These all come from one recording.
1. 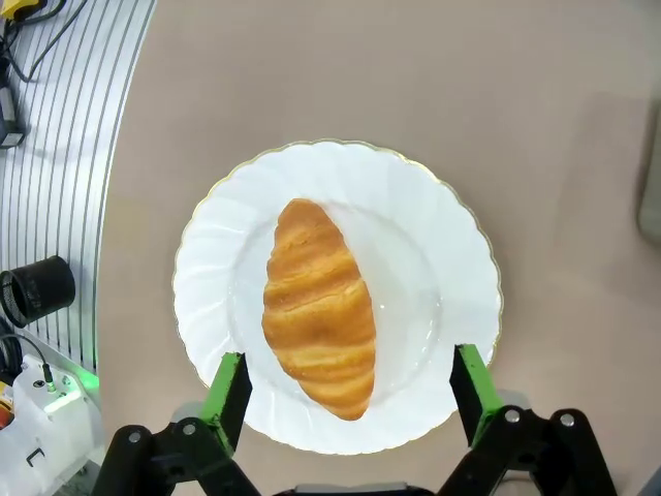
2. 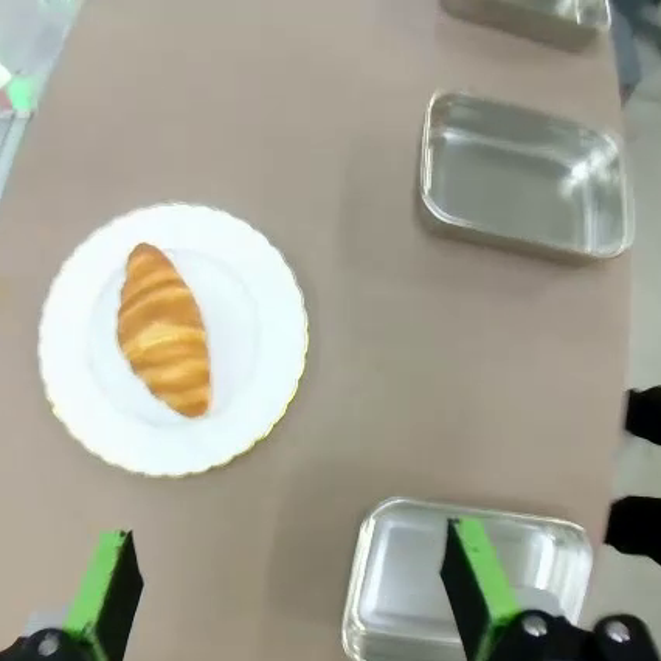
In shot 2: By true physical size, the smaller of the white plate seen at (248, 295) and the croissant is the croissant.
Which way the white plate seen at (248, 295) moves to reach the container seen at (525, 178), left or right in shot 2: right.
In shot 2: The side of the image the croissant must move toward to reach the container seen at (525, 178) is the right.
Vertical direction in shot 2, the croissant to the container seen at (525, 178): up.
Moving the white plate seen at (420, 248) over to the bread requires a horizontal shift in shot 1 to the left.
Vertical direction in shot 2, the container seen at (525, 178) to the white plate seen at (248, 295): down.
